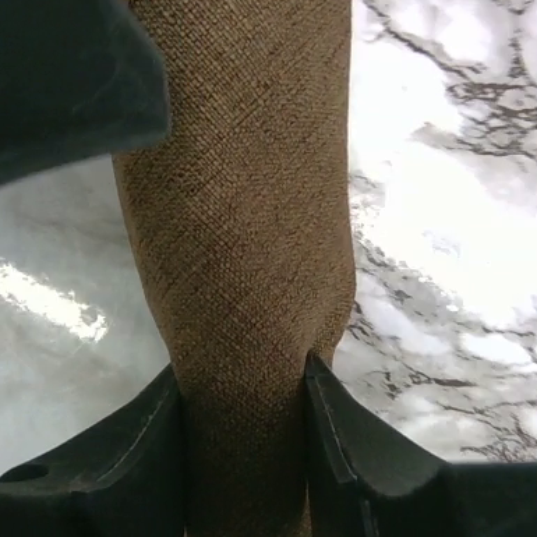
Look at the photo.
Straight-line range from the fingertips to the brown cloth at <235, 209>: 53 millimetres.
